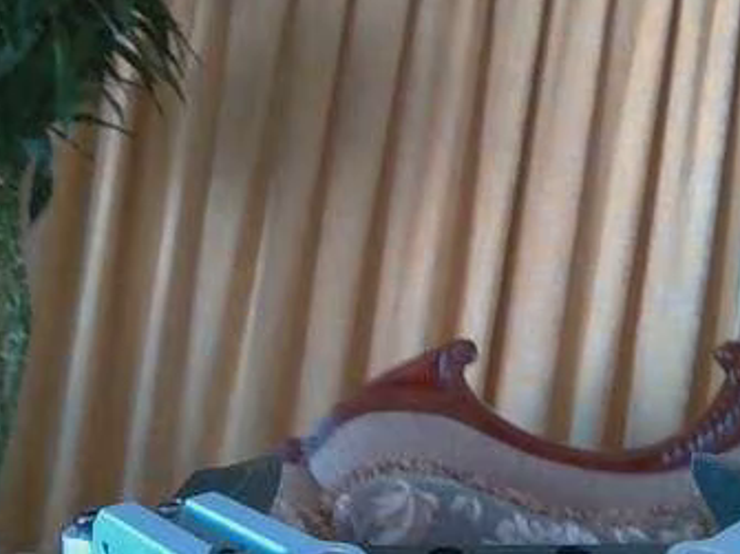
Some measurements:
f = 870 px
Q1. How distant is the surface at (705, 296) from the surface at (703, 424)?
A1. 0.58 m.

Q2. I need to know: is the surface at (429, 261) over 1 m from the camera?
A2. Yes.

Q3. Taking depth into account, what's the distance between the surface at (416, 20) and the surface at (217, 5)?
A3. 0.55 m.

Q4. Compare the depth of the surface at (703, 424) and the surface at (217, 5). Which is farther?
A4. The surface at (217, 5).

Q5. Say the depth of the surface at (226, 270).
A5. 2.42 m.

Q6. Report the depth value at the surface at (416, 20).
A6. 2.35 m.

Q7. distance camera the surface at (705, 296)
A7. 2.22 m.

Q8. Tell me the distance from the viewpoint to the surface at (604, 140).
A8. 2.27 m.

